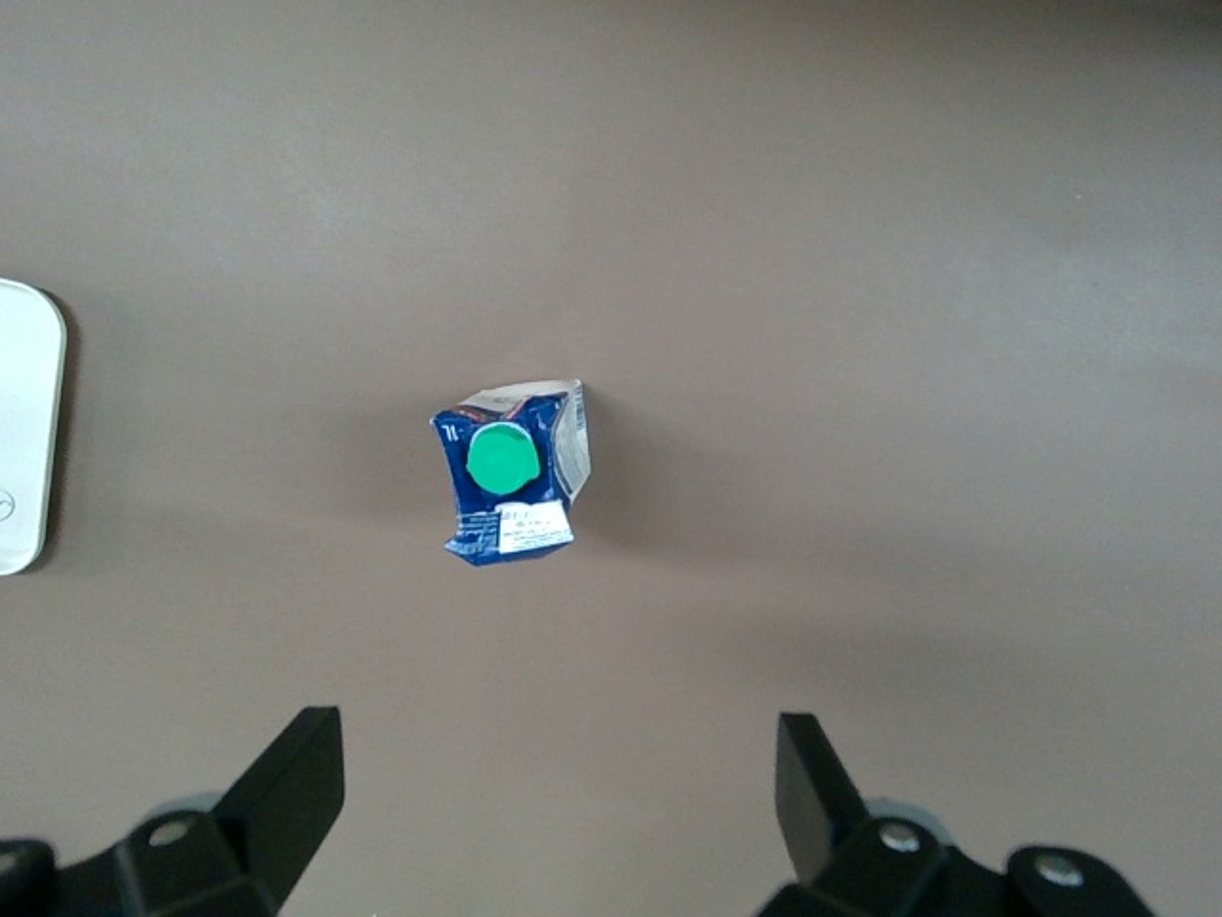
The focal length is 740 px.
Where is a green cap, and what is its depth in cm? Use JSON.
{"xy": [503, 457], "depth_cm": 34.9}
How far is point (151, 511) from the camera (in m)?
0.557
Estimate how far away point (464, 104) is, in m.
0.506
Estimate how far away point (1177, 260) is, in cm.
51.9
